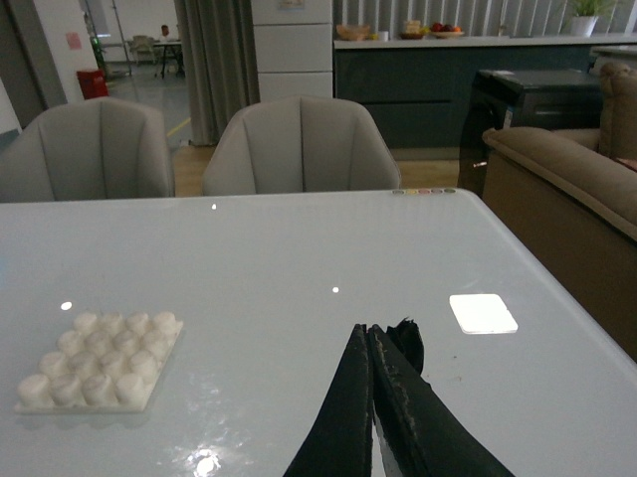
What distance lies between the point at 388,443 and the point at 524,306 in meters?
0.529

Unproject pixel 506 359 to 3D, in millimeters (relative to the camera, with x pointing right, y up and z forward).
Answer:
(216, -134, 455)

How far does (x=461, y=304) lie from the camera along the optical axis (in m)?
0.542

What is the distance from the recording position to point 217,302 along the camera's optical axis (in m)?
0.557

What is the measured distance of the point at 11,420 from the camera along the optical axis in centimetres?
39.4

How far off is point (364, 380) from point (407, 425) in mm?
13

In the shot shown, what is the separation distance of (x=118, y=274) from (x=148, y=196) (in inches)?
15.95

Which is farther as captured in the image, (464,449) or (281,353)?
(281,353)

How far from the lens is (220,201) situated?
85.7 centimetres

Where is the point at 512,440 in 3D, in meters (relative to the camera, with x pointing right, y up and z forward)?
(0.182, -0.187, 0.371)

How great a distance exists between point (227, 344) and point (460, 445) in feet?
1.478

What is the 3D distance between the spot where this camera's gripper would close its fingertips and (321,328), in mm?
415

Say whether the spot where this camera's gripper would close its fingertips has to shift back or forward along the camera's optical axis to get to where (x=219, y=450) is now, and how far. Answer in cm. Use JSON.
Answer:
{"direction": "forward", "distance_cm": 26.3}

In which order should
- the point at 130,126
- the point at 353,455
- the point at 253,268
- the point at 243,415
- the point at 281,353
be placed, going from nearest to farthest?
the point at 353,455, the point at 243,415, the point at 281,353, the point at 253,268, the point at 130,126

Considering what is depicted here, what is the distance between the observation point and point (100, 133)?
1025 mm

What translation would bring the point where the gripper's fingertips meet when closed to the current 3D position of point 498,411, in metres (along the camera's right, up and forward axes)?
(0.172, -0.148, 0.295)

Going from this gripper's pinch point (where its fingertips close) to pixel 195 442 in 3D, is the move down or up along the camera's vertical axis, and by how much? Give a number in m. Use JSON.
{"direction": "down", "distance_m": 0.165}

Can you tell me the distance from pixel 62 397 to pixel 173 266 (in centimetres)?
28.3

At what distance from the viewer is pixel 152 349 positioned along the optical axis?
437 mm

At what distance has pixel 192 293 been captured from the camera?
1.897ft

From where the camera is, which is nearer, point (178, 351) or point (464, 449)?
point (464, 449)

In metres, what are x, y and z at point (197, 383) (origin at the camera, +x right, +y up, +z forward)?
(-0.133, -0.153, 0.431)

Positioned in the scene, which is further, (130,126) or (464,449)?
(130,126)

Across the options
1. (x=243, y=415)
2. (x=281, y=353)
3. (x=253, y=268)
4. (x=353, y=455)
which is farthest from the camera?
(x=253, y=268)

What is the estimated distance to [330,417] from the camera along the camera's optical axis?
68mm

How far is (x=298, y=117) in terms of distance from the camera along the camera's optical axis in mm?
1004

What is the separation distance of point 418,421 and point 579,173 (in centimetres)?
128.1
